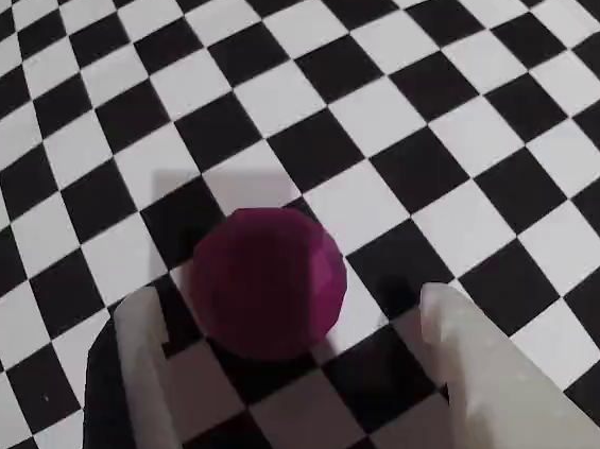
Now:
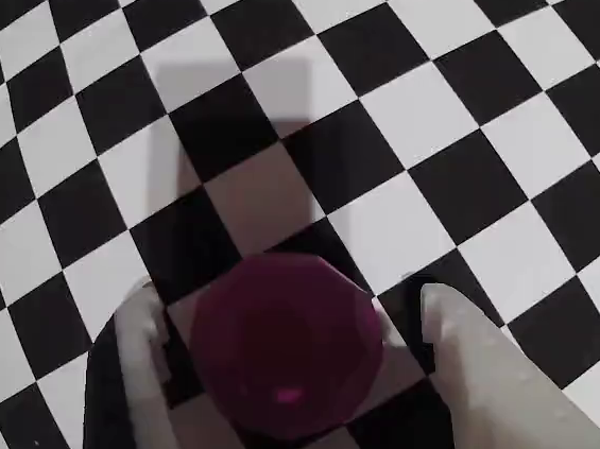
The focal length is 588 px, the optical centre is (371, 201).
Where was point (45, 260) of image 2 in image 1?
[62, 239]
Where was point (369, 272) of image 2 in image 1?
[338, 237]
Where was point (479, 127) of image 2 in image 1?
[427, 125]
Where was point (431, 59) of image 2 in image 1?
[386, 75]
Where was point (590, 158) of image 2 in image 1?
[524, 145]
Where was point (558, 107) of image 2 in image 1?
[494, 106]
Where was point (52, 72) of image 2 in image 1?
[74, 92]
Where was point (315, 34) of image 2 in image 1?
[292, 59]
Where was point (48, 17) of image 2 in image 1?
[69, 49]
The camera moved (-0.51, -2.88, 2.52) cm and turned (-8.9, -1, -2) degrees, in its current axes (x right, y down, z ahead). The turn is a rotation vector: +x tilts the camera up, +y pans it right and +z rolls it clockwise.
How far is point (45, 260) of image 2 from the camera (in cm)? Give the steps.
In image 1: (62, 239)
Lens distortion: too large to triangulate
Depth by eye ≈ 11.8 cm
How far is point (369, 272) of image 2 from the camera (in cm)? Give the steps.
In image 1: (338, 237)
Lens distortion: small
With the camera's turn undone = (338, 237) rotated by (8.9, 1, 2) degrees = (349, 144)
Parallax in y = 144 - 272 = -128 px
Pixels from centre = 144 - 201 = -57 px
Depth = (focal length × move down - pixels from centre × move ahead) / parallax = (588 × (-2.88) - (-57) × 2.52) / (-128) = (-1693.44 - (-143.64)) / (-128) = -1549.8 / (-128) = 12.1 cm
